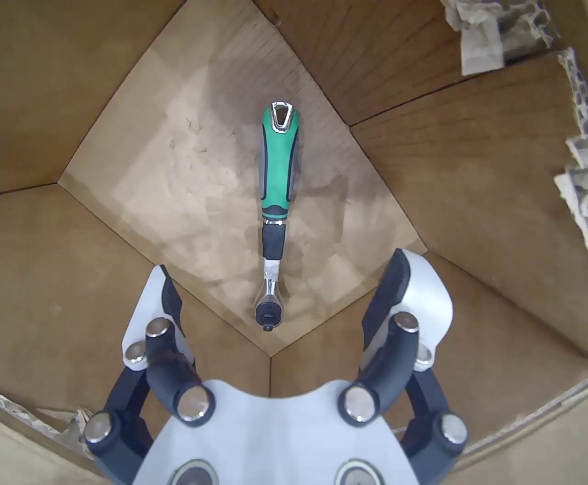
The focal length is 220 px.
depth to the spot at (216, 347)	22.4 cm
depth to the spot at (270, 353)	27.3 cm
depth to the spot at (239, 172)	19.5 cm
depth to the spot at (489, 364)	13.1 cm
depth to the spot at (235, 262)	22.7 cm
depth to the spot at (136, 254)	21.5 cm
